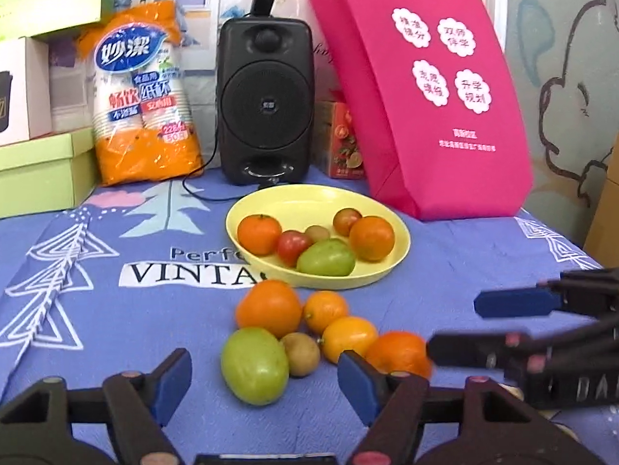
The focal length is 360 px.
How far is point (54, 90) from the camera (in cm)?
45.7
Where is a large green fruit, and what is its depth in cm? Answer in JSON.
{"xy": [254, 366], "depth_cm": 18.6}
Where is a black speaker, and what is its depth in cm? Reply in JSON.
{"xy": [266, 98], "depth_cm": 42.8}
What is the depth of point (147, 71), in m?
0.429
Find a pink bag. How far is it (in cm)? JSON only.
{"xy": [431, 93], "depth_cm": 41.3}
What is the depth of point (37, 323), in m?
0.228
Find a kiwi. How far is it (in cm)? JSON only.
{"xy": [301, 353], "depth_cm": 21.0}
